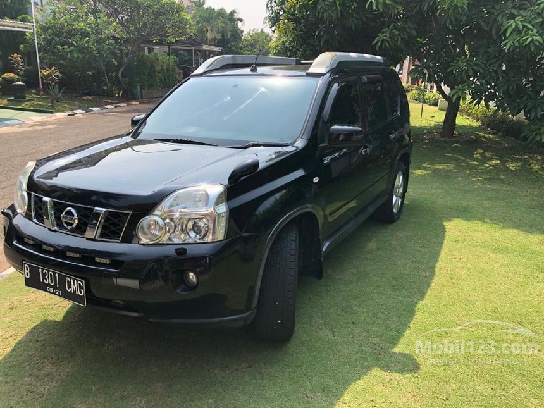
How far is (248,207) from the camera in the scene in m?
2.51

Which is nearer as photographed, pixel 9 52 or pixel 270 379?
pixel 270 379

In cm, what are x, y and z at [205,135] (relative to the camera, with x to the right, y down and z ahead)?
(-49, -51, 335)

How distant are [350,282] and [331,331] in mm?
779

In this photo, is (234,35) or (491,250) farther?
(234,35)

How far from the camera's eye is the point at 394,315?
3.27 meters

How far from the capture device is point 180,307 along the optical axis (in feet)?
7.63

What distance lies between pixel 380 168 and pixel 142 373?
2904 mm

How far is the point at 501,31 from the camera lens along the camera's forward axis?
290 inches

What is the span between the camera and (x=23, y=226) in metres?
2.63

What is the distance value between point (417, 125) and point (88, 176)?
41.8 ft

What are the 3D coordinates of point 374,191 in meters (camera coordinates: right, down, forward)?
(1.01, -0.12, 4.47)

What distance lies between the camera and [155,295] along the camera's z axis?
7.48 ft

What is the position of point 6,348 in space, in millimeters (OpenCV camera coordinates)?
(-1631, 890, 2801)

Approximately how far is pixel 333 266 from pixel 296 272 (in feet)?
4.38

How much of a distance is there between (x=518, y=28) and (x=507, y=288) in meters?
5.01

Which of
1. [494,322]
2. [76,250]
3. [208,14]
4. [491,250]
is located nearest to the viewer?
[76,250]

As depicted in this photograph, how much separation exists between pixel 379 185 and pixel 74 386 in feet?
10.6

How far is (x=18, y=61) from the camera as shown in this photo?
1919cm

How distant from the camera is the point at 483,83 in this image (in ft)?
26.2

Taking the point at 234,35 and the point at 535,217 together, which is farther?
the point at 234,35

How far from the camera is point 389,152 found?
4.71 meters

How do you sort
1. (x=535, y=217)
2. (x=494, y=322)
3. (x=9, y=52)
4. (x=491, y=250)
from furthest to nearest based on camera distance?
(x=9, y=52) > (x=535, y=217) > (x=491, y=250) > (x=494, y=322)
